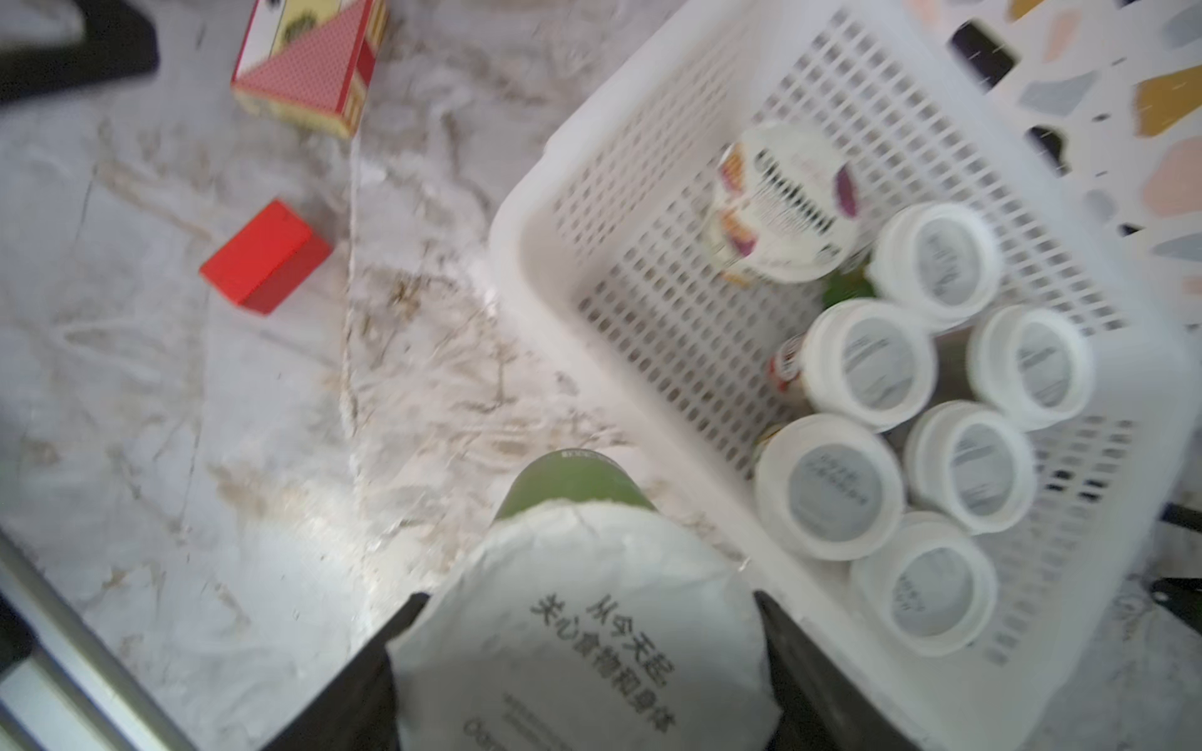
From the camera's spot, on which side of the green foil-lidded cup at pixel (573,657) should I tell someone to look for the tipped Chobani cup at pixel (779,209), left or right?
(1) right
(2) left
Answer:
(1) right
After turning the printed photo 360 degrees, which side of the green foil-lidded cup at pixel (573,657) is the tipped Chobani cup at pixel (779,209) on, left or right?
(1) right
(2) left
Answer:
(1) right
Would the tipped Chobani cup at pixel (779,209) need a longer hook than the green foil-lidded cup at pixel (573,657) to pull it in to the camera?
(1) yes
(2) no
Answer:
(1) yes
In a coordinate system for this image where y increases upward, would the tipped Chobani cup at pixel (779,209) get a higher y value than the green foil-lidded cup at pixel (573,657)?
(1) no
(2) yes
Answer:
(2) yes
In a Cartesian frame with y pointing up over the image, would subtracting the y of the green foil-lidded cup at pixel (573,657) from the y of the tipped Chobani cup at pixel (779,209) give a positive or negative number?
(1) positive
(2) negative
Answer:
(1) positive
